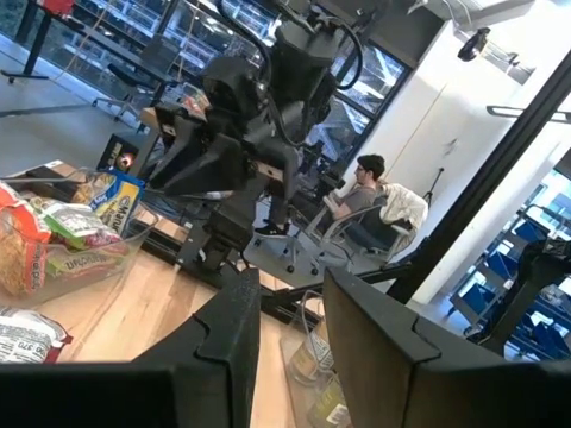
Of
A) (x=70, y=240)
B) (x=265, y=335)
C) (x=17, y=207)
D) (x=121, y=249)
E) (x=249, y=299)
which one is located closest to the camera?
(x=249, y=299)

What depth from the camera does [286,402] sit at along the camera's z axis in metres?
0.575

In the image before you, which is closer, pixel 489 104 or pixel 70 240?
pixel 70 240

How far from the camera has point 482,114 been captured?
4.401 m

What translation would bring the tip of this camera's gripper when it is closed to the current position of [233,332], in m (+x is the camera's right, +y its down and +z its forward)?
(-0.012, 0.001, -0.043)

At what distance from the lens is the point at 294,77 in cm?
38.9

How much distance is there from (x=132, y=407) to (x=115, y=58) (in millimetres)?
4415

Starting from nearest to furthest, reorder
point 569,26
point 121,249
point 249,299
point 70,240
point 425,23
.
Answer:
point 249,299 < point 70,240 < point 121,249 < point 569,26 < point 425,23

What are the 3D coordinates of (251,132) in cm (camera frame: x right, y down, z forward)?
(-3.5, -8.1, 38.5)

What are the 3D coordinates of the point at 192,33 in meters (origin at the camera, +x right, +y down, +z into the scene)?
(-0.922, -1.767, 3.728)

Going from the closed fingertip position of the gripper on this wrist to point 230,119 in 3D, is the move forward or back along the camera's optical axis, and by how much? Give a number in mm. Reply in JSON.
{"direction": "forward", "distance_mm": 275}

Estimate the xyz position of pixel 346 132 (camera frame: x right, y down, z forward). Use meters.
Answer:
(0.701, -0.946, 4.546)

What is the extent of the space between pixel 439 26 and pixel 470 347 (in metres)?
4.952

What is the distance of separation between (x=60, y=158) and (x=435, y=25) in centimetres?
397.3

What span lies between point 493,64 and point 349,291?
5.004 metres

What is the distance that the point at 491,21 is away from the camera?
3.852 meters

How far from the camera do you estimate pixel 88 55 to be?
12.554ft

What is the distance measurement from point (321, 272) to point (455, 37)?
2952 millimetres

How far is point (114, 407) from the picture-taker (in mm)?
34

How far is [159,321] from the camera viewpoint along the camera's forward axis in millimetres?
570

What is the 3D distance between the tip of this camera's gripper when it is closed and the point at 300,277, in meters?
3.074

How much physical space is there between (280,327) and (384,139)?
409.8 centimetres

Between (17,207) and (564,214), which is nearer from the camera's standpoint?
(17,207)

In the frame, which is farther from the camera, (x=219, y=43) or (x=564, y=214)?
(x=564, y=214)

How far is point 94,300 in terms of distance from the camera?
0.529m

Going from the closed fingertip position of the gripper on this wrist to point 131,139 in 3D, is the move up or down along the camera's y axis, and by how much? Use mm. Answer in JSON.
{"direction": "up", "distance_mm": 535}

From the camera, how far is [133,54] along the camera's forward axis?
3749mm
